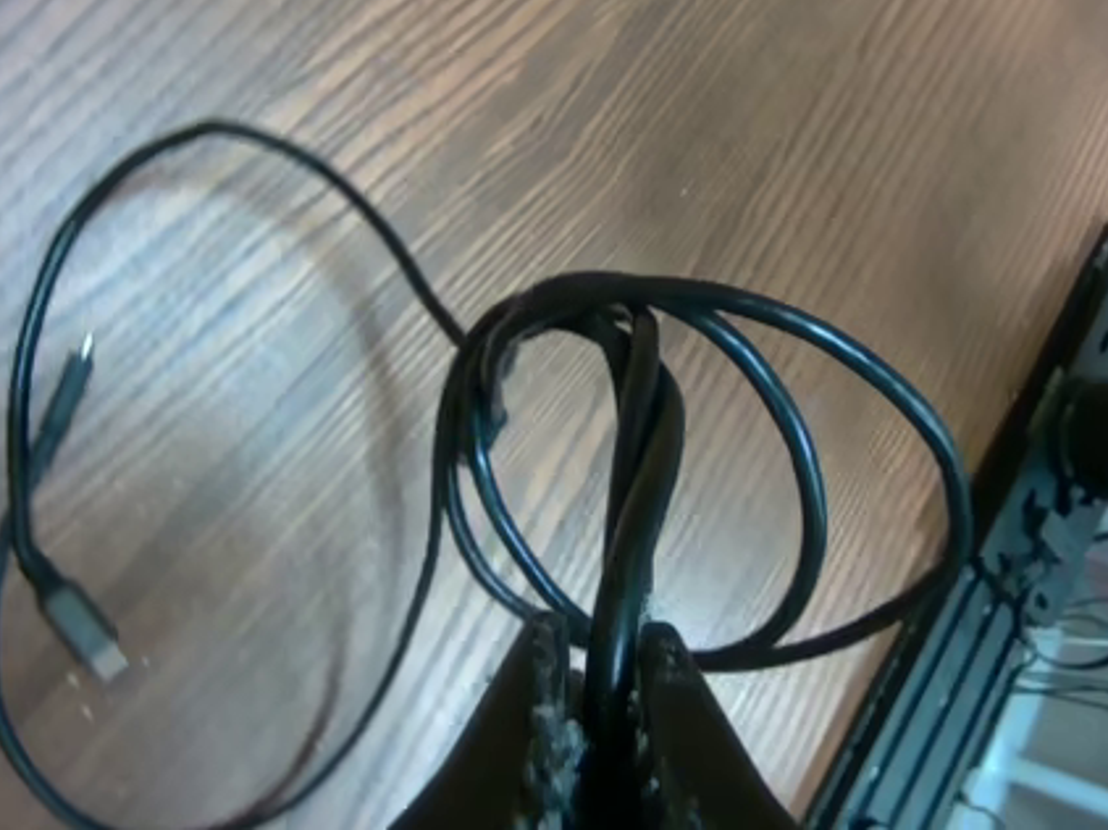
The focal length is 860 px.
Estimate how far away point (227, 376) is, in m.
0.288
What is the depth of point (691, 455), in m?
0.372
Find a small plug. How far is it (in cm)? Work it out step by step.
Location: (82, 629)
Edges: (54, 589), (117, 673)
Size in the image = √((117 − 54)² + (673 − 589)²) = 105 px
Real size ≈ 3.3 cm
Distance = focal length × real size / size in the image = 860 × 3.3 / 105 = 27.0 cm
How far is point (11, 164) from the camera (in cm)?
26.3
